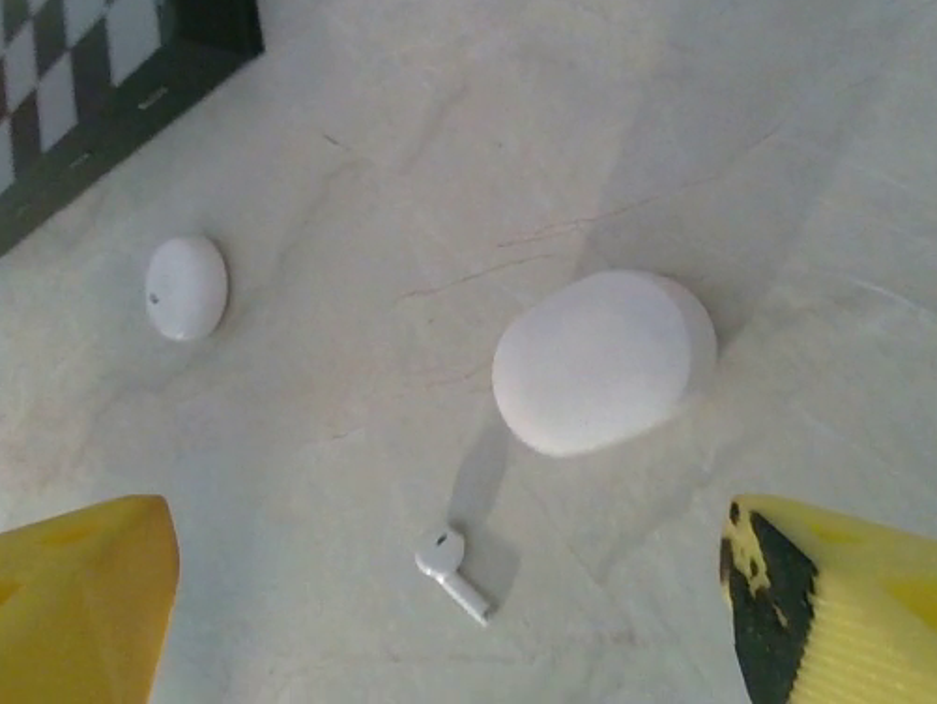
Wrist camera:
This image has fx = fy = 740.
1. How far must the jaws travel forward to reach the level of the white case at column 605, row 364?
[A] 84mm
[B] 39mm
A
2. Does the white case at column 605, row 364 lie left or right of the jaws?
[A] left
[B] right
B
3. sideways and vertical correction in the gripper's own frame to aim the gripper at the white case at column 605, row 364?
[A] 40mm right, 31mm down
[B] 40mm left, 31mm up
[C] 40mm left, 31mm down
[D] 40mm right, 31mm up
A
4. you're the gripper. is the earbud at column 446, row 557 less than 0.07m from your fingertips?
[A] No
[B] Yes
A
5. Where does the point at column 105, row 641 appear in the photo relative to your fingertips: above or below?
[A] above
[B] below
B
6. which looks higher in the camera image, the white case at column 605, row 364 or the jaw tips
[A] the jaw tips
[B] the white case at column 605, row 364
B
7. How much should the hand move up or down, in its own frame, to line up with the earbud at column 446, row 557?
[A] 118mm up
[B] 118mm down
B
